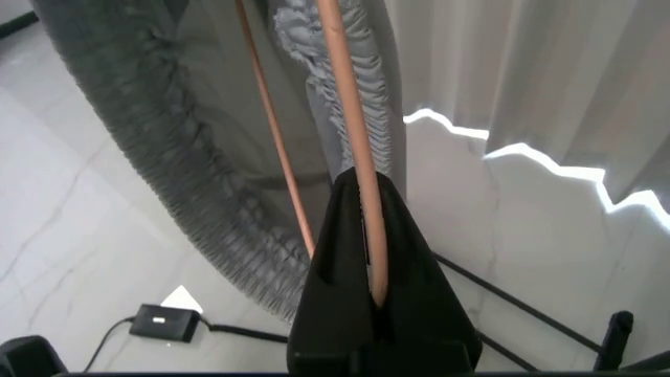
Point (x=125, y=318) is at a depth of 119.5 centimetres.
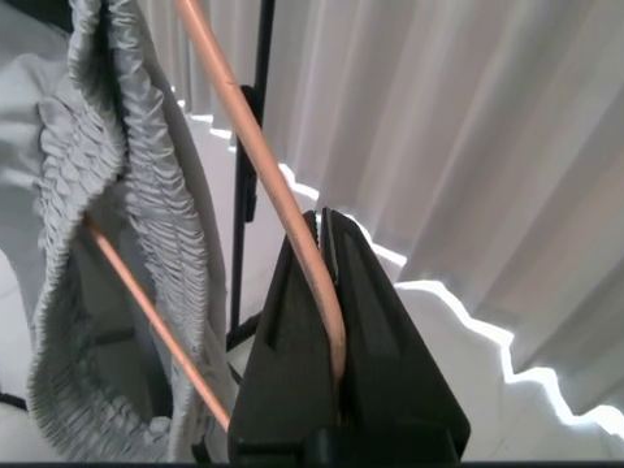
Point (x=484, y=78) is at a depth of 103.8 centimetres.
